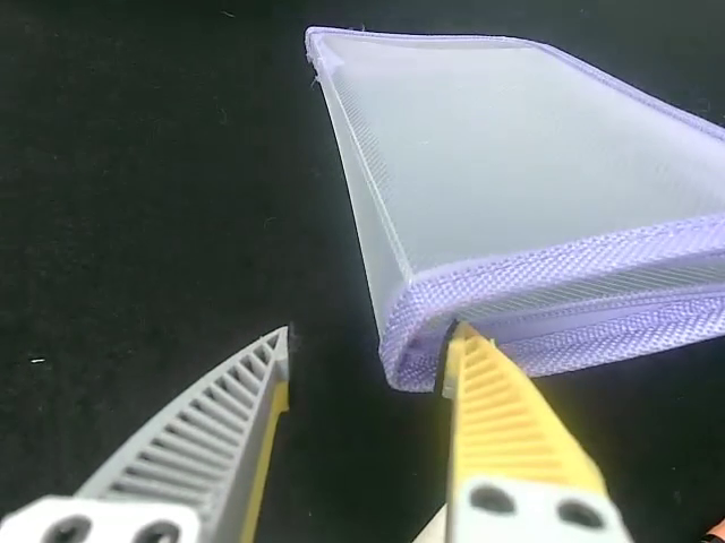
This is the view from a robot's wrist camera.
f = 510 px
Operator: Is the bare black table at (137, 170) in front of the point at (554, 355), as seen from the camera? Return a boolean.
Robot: False
